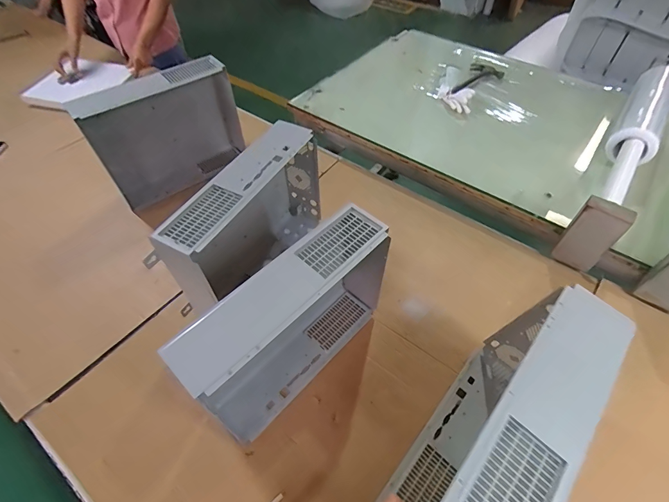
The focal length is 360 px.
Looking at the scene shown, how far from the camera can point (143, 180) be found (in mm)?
1186

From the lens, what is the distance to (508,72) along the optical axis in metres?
1.57

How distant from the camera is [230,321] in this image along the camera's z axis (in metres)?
0.59

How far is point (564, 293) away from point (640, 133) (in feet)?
2.56

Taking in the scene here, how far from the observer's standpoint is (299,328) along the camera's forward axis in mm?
855

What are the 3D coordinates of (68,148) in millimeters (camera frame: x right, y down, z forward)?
(-1156, -445, 1569)

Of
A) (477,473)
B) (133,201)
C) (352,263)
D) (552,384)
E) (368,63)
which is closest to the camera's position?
(477,473)

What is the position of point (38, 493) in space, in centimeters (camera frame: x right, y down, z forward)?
(-109.8, 90.3, 134.2)

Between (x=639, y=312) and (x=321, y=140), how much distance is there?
1082mm

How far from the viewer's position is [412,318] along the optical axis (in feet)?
2.94

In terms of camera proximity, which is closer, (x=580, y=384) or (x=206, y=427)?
(x=580, y=384)

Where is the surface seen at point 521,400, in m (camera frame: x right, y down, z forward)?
(0.239, 0.191, 0.462)

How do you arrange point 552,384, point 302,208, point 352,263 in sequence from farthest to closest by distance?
point 302,208, point 352,263, point 552,384

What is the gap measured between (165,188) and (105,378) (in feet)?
2.15

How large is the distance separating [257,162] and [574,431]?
0.71 m

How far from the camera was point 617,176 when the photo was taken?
2.999 feet

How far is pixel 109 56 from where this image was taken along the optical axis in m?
2.03

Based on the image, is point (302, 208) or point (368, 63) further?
point (368, 63)

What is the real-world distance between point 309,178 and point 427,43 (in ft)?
3.91

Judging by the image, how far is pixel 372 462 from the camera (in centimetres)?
71.0

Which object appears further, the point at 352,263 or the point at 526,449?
the point at 352,263

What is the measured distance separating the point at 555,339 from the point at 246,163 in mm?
653

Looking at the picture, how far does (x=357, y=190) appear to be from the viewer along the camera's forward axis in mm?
1240
